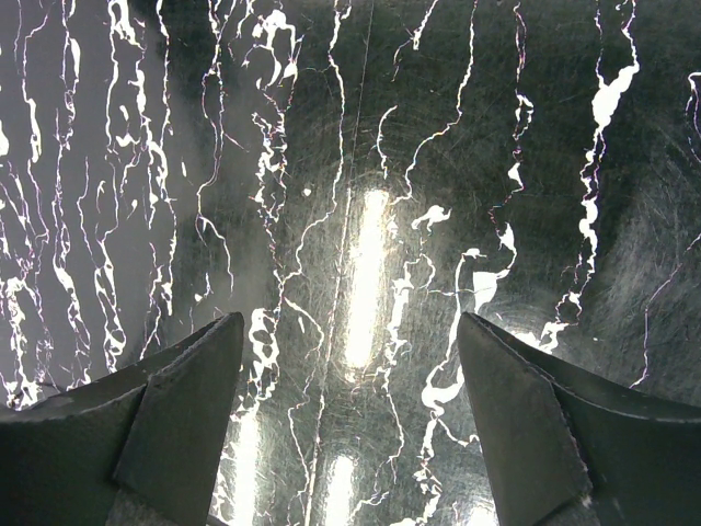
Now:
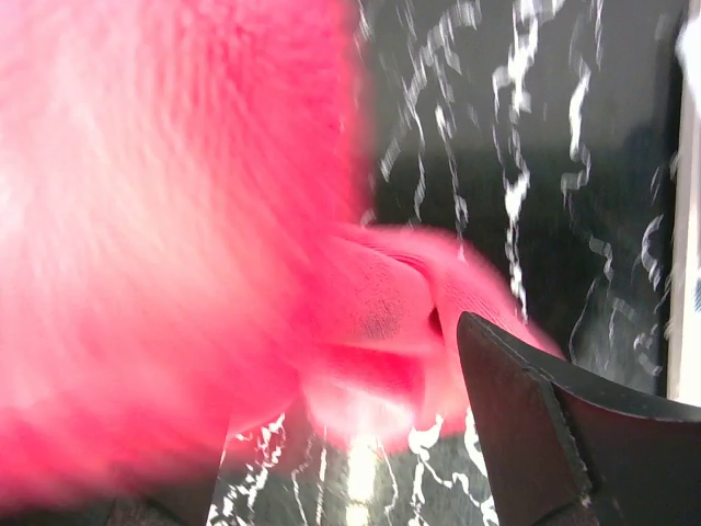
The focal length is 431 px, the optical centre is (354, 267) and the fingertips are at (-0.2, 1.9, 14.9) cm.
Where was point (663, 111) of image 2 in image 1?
out of view
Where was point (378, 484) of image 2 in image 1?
[383, 434]
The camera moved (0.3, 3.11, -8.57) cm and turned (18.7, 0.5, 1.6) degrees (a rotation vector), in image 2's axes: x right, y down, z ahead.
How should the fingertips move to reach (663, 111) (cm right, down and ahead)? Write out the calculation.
In image 1: out of view, so can't triangulate
Depth by eye ~ 26.7 cm
Right of the camera ~ 19.4 cm
Down from the camera ~ -9.9 cm
Offset = (right, down, depth) - fingertips = (19.4, -9.9, 26.7) - (-0.2, 1.9, 14.9) = (19.6, -11.8, 11.8) cm
Would closing now pinch that exact spot? no
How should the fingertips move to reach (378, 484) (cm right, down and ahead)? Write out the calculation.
In image 1: (383, 434)
Lens distortion: small
Corrected for the turn = (383, 434) rotated by (-18.7, -0.5, -1.6) degrees = (393, 626)
Shift in y = 626 - 484 = 142 px
Pixels from centre = 626 - 267 = 359 px
Depth = (focal length * move down - pixels from centre * move ahead) / shift = (431 * 3.11 - 359 * (-8.57)) / 142 = (1340.41 - (-3076.63)) / 142 = 4417.04 / 142 = 31.1 cm
Right of the camera = (x - centre x) * depth / focal length = (378 - 354) * 31.1 / 431 = 1.7 cm
Down from the camera = (y - centre y) * depth / focal length = (484 - 267) * 31.1 / 431 = 15.7 cm
Offset = (right, down, depth) - fingertips = (1.7, 15.7, 31.1) - (-0.2, 1.9, 14.9) = (1.9, 13.8, 16.2) cm
Would closing now pinch that exact spot? no
